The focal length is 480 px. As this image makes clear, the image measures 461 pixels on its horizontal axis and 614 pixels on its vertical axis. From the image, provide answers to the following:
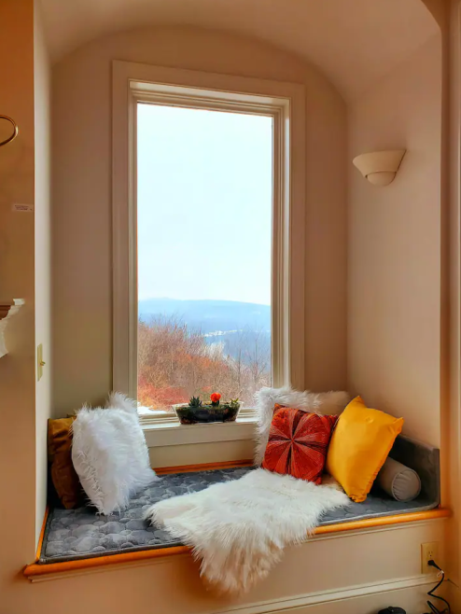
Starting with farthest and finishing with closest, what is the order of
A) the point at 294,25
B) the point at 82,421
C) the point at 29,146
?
the point at 294,25, the point at 82,421, the point at 29,146

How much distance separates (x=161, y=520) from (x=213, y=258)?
1263mm

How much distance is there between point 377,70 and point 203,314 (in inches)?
56.2

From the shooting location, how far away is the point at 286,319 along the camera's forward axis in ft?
8.20

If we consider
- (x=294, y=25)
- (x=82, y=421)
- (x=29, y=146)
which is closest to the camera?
(x=29, y=146)

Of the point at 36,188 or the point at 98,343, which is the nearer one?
the point at 36,188

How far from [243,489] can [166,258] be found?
1.14 metres

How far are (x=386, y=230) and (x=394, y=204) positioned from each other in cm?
13

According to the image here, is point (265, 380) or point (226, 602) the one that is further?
point (265, 380)

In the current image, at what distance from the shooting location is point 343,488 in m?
1.99

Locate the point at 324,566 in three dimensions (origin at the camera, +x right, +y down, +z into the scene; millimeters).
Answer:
(353, 978, 1804)

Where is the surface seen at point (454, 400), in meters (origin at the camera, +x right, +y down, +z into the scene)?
(0.89, 0.37, 1.91)

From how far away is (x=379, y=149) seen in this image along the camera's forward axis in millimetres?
2279

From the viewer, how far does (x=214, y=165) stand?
245 centimetres

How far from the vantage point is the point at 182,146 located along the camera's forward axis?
240 cm

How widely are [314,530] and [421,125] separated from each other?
1673 millimetres

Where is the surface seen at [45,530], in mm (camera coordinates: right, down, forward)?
(-664, 802, 1718)

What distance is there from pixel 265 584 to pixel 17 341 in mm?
1219

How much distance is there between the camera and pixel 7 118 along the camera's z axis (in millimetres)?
1414

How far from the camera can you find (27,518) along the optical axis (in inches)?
61.2

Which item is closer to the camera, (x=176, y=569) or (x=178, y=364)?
(x=176, y=569)

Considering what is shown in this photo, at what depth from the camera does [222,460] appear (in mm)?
2359

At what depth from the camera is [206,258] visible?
2.45 meters
